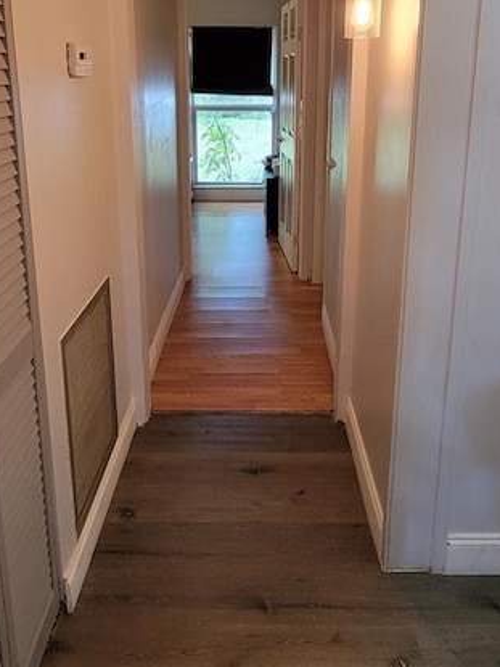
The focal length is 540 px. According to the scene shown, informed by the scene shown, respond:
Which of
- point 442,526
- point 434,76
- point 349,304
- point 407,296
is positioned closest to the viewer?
point 434,76

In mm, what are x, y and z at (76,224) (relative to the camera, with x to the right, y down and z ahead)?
(-556, -370, 1718)

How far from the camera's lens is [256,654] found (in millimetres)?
1842

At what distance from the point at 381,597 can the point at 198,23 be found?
5311mm

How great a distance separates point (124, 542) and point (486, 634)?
1.20 meters

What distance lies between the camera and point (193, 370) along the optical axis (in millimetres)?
3158

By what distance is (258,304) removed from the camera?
3.86 meters

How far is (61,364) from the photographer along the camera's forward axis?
5.56 feet

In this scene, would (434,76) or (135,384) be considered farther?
(135,384)

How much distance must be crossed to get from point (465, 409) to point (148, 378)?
155 cm

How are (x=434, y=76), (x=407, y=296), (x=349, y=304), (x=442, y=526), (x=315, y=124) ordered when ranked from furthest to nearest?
(x=315, y=124) > (x=349, y=304) > (x=442, y=526) > (x=407, y=296) > (x=434, y=76)

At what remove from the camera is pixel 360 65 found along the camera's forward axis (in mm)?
1999

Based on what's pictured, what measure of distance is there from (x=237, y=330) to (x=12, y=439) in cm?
220

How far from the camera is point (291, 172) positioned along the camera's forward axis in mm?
4244

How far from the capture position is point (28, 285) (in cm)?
139

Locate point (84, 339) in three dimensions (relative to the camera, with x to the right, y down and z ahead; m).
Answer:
(-0.55, -0.01, 1.88)

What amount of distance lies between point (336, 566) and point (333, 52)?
2.54 meters

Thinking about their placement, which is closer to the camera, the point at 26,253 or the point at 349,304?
the point at 26,253

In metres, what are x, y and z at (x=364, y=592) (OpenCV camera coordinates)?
(0.38, 0.78, 2.02)

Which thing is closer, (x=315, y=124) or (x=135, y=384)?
(x=135, y=384)

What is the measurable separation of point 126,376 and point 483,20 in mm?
2005

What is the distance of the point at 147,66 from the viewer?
8.13ft

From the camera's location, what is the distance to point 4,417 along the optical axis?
1367mm
